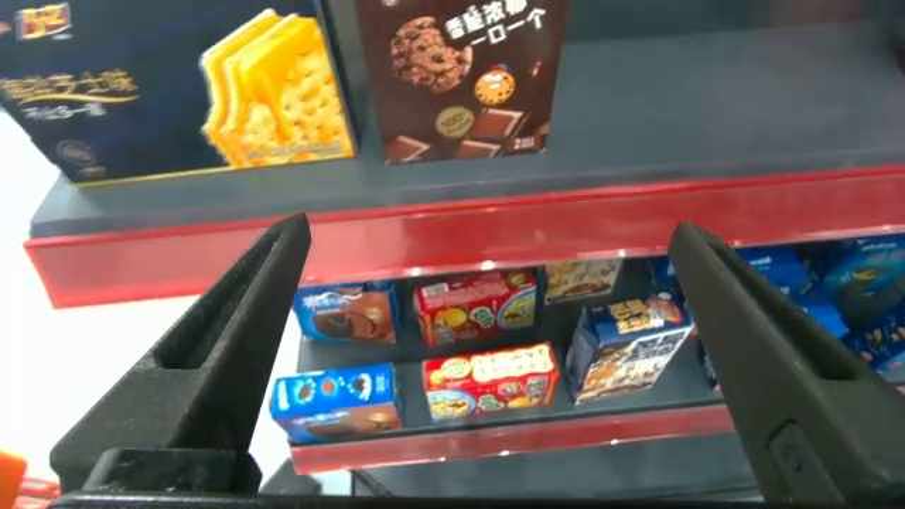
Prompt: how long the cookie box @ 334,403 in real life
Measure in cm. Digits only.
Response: 13.9

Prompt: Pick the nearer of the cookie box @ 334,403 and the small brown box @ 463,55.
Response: small brown box

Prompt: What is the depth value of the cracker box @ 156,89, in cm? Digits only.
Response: 22.5

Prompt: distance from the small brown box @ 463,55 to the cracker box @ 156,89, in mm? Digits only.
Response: 151

